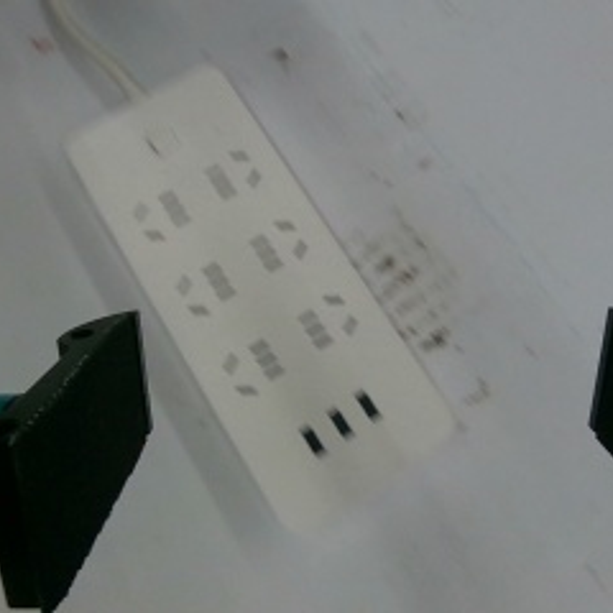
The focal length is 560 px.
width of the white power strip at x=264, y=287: 8.4 cm
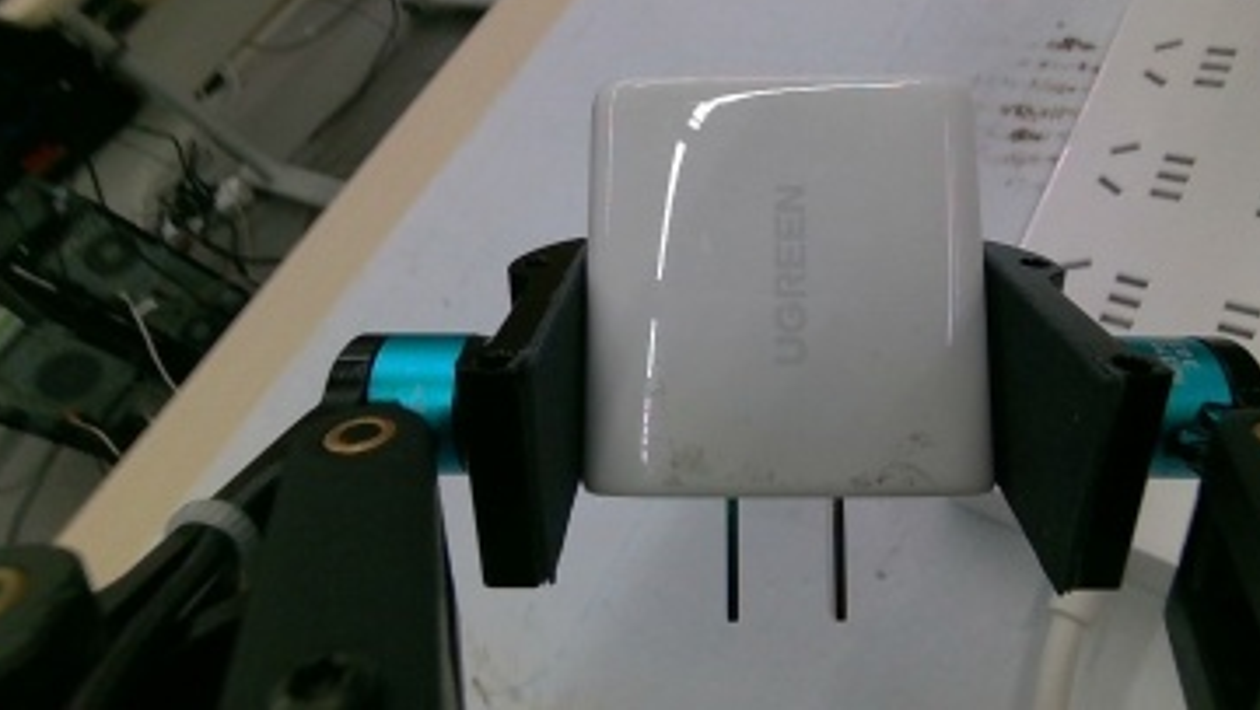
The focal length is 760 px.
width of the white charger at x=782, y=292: 4.3 cm
